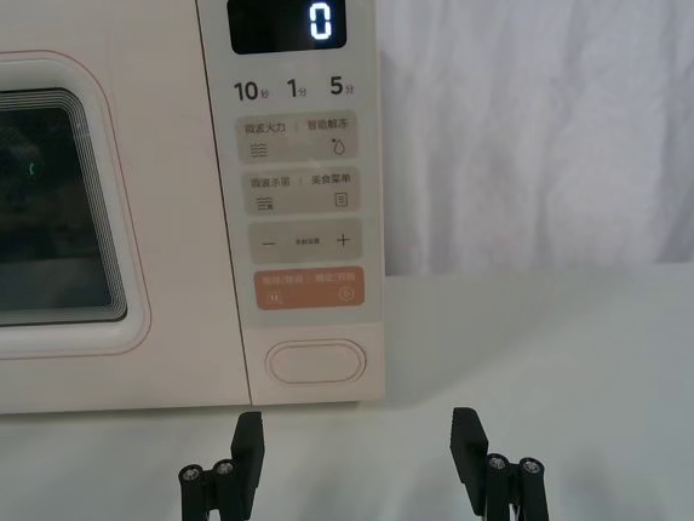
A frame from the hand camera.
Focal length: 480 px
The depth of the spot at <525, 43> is 49 cm.
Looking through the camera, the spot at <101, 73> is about 22 cm away.
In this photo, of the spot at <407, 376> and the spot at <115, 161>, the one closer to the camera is the spot at <115, 161>.
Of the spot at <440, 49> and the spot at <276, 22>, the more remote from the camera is the spot at <440, 49>.
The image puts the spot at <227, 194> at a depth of 24 cm.
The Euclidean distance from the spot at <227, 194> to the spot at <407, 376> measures 18 cm.
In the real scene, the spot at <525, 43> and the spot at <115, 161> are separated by 43 cm, point to point.
